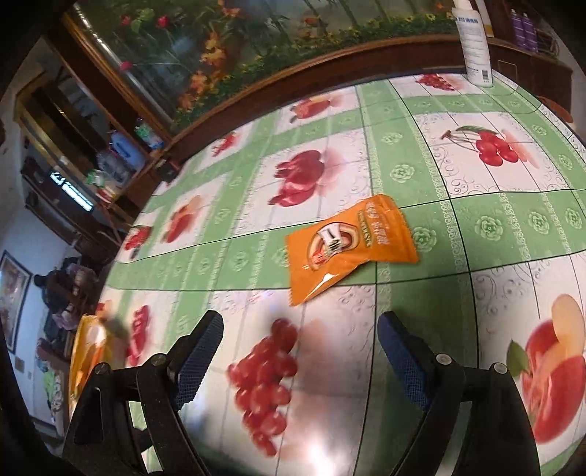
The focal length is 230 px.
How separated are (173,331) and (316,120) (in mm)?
325

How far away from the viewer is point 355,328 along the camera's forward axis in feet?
0.409

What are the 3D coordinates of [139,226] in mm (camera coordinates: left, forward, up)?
(367, 423, 59)

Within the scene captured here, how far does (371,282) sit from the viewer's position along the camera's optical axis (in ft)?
0.444

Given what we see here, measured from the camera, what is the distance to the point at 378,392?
9.9 centimetres

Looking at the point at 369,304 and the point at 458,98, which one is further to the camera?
the point at 458,98

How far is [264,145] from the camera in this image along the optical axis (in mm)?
312

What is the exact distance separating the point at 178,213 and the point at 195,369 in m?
0.323

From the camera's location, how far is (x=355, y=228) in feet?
0.471

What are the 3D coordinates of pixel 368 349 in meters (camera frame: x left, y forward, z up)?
(-0.039, 0.115, -0.054)

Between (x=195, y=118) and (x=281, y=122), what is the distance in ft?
3.377

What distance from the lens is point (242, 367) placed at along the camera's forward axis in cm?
14.2

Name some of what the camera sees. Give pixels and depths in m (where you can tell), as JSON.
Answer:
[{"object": "wood-framed floral panel", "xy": [293, 48]}, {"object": "orange snack packet", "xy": [348, 245], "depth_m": 0.139}, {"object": "white bottle", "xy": [474, 44]}, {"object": "fruit-print tablecloth", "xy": [414, 183], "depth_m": 0.157}]

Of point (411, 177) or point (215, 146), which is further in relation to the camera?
point (215, 146)

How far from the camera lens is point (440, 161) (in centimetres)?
15.4

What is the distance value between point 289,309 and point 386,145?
179mm

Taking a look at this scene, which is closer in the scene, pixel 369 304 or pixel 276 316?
pixel 369 304

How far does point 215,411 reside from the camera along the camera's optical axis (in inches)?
5.10
